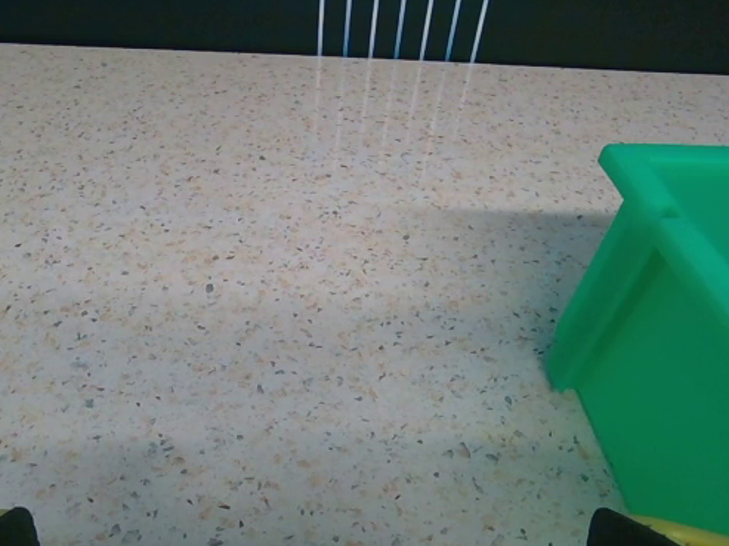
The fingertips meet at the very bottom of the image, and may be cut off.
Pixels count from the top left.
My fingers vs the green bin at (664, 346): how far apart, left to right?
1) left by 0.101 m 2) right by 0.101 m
2
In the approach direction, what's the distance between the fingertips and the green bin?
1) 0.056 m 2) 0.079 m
2
